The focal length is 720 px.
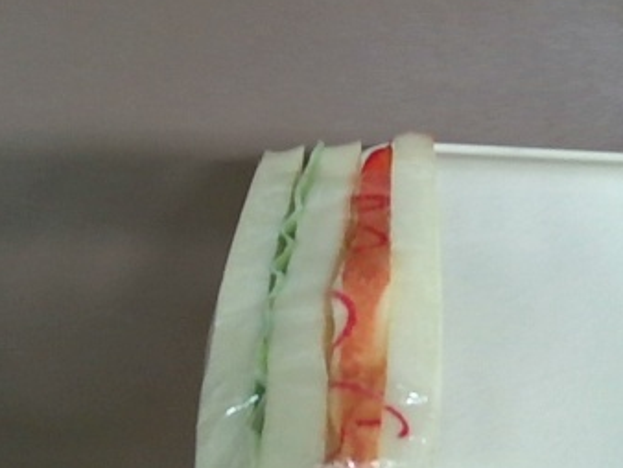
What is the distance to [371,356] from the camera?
0.136 m

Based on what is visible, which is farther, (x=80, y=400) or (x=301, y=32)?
(x=80, y=400)

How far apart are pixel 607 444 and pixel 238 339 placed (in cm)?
18.5

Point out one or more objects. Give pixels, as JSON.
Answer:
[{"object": "clear-wrapped triangular sandwich", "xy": [327, 417]}]

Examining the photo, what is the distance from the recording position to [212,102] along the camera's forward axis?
10.24 inches

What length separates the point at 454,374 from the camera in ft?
0.864

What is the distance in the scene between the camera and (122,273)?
271mm

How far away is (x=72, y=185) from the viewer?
268 mm

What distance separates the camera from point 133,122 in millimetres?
263

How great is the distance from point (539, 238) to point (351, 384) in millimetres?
145

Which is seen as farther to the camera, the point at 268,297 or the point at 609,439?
the point at 609,439

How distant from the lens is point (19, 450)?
0.933 ft

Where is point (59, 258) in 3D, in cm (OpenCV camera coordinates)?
(-9.0, 1.0, 27.3)

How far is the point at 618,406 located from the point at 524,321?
0.167 feet

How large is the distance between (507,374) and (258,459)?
0.158 m

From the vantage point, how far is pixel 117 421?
0.279 metres

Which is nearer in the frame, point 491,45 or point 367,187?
point 367,187

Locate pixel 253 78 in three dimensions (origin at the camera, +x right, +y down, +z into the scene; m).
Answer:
(-0.019, -0.054, 0.258)
